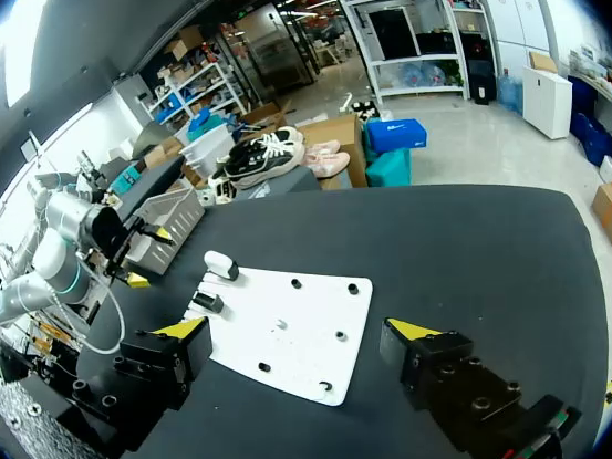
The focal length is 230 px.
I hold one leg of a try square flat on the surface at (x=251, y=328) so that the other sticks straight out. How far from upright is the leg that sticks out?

1 degree

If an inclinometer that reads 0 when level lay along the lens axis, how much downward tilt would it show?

41 degrees

